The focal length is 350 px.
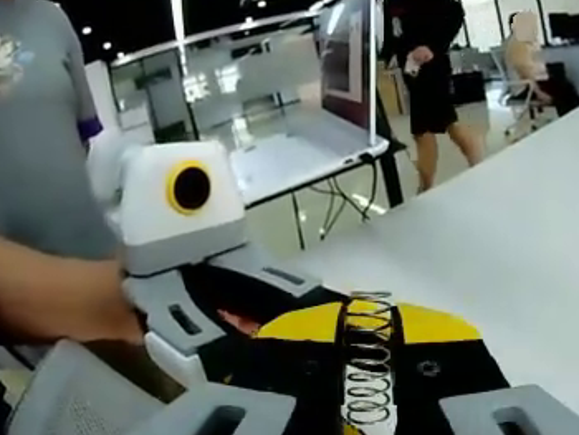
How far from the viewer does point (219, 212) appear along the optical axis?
0.620 feet

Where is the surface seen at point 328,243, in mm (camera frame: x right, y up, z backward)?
(66, -46, -607)

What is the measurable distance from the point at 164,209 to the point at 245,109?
15.381ft

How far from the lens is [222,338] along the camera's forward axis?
14.1cm

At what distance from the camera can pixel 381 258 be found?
0.510 meters

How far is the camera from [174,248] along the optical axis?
0.574 ft

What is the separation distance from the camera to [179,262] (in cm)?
18.0

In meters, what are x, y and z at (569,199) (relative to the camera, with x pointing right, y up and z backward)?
(0.456, 0.010, -0.443)

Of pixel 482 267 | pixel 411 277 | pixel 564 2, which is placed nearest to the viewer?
pixel 482 267

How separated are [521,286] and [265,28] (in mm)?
4796

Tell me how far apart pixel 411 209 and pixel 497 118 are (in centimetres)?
373.1

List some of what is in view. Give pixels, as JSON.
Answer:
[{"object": "small steel spring", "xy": [371, 372]}]

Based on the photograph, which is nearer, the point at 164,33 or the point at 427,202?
the point at 427,202

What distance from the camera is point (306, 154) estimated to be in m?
0.589

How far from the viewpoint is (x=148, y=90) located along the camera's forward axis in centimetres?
458.1

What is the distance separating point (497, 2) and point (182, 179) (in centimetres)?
564.0

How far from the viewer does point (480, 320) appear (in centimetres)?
32.9

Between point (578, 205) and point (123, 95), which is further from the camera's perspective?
point (123, 95)
